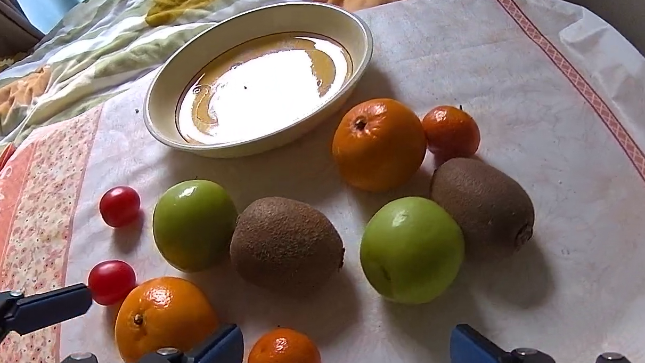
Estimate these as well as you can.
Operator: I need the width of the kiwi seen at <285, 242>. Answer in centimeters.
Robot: approximately 6.3 cm
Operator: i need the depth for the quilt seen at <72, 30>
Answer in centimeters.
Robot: approximately 96.8 cm
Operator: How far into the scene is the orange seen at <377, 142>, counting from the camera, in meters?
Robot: approximately 0.224 m
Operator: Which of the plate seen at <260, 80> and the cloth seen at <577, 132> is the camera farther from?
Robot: the plate
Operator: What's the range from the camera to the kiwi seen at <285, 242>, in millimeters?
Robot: approximately 210 mm
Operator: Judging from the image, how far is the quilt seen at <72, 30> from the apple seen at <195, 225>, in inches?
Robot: approximately 51.2 in
